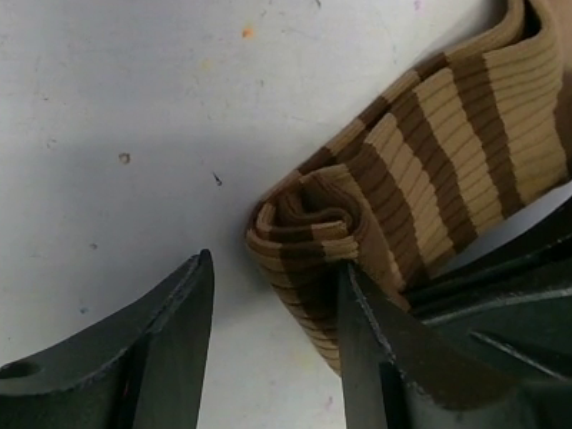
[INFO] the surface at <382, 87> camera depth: 0.170 m
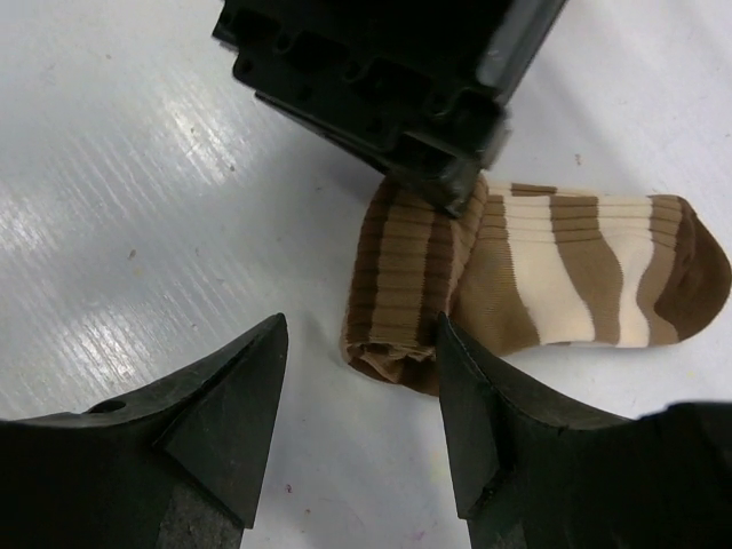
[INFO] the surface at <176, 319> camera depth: 0.172 m
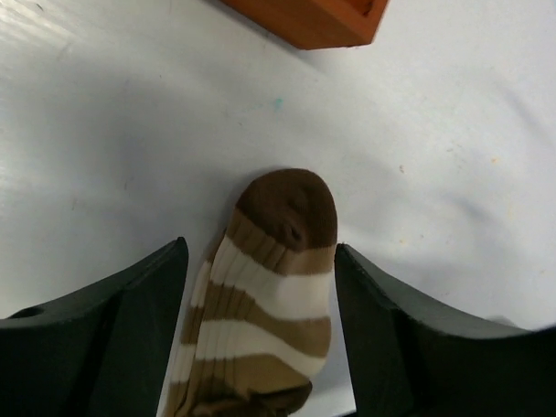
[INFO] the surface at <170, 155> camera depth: 0.154 m
